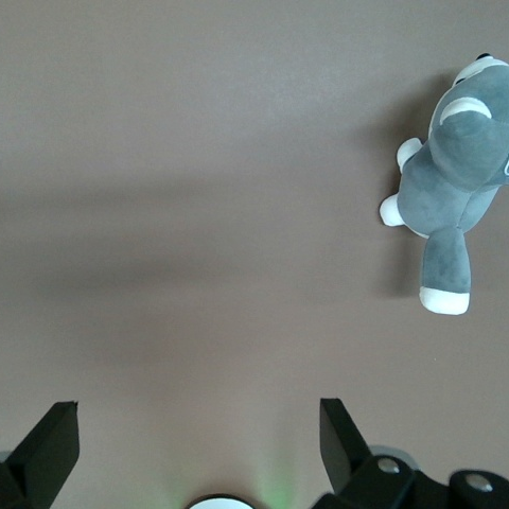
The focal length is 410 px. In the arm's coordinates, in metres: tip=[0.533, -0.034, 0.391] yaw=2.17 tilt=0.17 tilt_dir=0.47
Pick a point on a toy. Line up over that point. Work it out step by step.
Toy: pixel (495, 127)
Where the gripper would land: (221, 218)
Offset right in the image ≈ 0.252 m
Offset up in the image ≈ 0.110 m
Image right, in the arm's axes = (cos(yaw), sin(yaw)) = (cos(2.17), sin(2.17)) = (-0.564, 0.826)
Image up, in the arm's axes = (-sin(yaw), cos(yaw)) = (-0.826, -0.564)
Move = offset right × image right + offset up × image up = 0.252 × (-0.564, 0.826) + 0.110 × (-0.826, -0.564) = (-0.233, 0.146) m
Goal = tip + move = (0.533, -0.034) + (-0.233, 0.146) = (0.300, 0.112) m
Distance to move = √((-0.233)² + 0.146²) = 0.275 m
Already lined up (within 0.02 m)? 0.275 ≥ 0.02, so no
